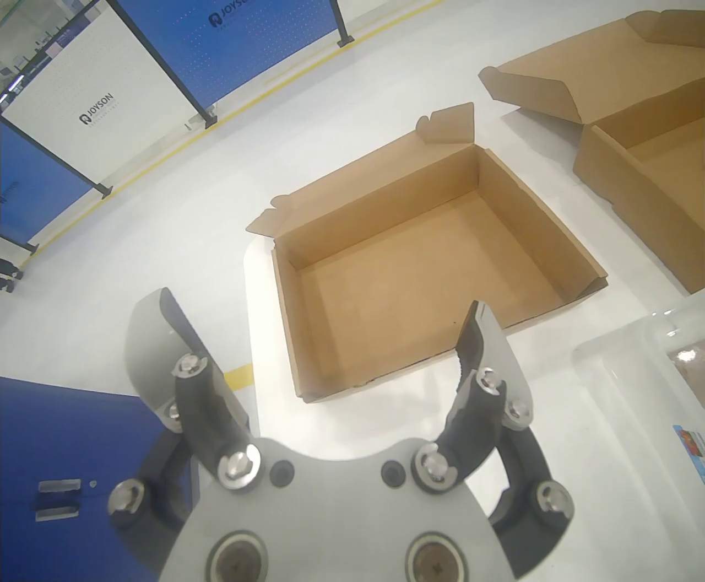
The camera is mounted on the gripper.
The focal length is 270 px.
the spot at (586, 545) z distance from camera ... 20 cm.
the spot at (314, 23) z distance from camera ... 216 cm.
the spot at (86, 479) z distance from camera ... 74 cm.
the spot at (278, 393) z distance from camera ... 36 cm.
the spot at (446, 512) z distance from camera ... 5 cm.
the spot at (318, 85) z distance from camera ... 217 cm.
